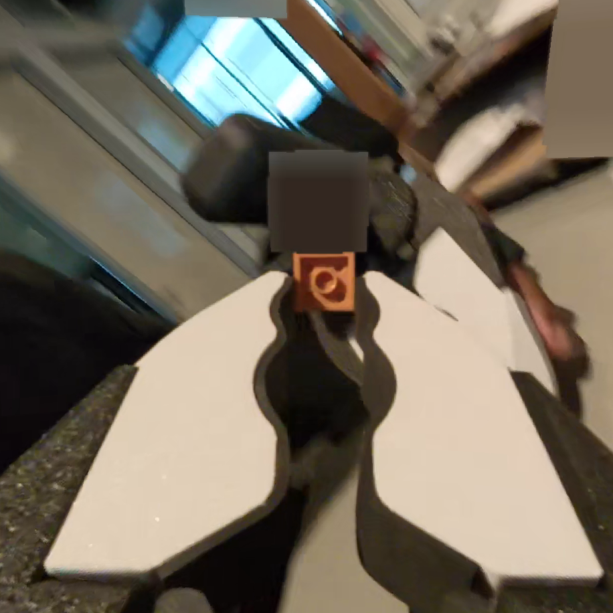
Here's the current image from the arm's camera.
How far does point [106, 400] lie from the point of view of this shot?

About 9 centimeters.

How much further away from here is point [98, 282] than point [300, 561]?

About 240 centimeters.

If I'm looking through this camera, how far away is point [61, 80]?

About 327 centimeters.

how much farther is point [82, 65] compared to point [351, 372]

About 351 centimeters.

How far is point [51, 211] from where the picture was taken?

About 268 centimeters.

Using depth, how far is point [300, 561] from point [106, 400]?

About 25 centimeters.

